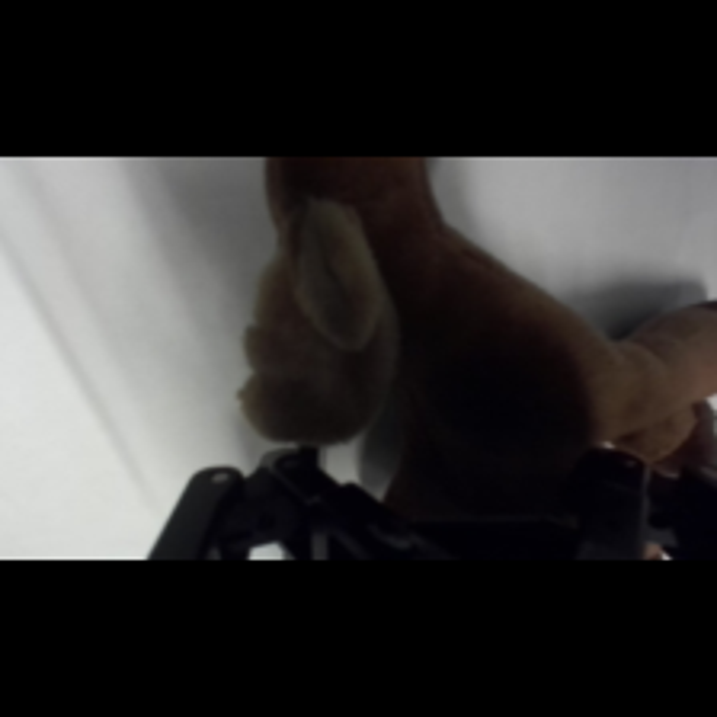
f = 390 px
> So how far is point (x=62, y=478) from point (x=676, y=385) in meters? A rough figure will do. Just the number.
0.22
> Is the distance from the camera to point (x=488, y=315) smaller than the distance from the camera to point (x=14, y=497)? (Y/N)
Y
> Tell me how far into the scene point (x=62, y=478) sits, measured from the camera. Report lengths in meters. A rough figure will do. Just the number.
0.16
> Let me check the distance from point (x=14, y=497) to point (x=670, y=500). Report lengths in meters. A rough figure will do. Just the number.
0.24
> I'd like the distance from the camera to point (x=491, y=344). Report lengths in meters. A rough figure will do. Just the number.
0.11
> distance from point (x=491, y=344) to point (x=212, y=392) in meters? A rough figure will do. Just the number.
0.10
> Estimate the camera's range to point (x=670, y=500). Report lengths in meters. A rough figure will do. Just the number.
0.10
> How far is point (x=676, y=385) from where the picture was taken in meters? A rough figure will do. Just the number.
0.11
